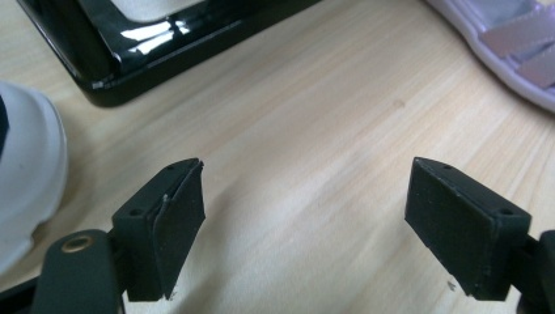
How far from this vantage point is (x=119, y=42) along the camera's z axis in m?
0.138

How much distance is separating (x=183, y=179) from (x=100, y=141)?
0.242 feet

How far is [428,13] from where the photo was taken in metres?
0.186

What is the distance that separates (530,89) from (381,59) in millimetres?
76

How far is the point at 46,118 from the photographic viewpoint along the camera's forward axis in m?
0.103

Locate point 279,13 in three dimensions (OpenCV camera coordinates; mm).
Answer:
(1, -85, 167)

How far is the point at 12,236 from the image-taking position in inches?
3.56

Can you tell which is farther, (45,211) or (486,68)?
(486,68)

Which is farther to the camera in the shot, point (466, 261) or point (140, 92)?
point (140, 92)

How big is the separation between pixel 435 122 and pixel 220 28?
12.1cm

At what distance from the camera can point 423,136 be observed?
0.139 meters

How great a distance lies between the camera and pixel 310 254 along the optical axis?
11.0 centimetres

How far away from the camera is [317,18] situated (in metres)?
0.176

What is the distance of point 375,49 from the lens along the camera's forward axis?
16.7cm

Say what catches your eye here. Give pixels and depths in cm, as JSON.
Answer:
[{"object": "white sneaker sole", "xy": [25, 177], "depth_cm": 9.0}]

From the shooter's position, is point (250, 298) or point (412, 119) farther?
point (412, 119)

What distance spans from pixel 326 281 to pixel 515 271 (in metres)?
0.061

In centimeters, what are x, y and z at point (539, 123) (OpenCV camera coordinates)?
(13.7, -1.8, 14.7)
